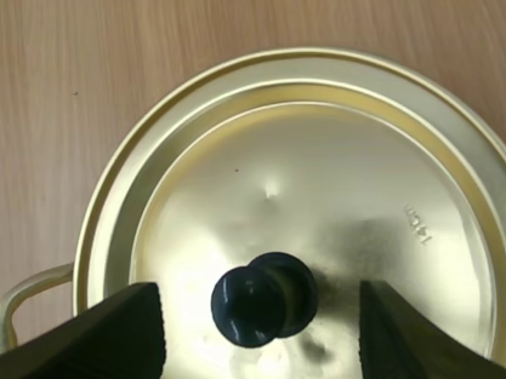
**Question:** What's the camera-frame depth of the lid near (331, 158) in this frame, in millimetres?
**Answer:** 163 millimetres

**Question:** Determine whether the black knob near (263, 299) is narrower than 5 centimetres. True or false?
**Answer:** True

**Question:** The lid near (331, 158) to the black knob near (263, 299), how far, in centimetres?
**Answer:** 5.6 centimetres

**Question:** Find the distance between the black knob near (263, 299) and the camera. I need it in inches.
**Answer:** 5.1 inches

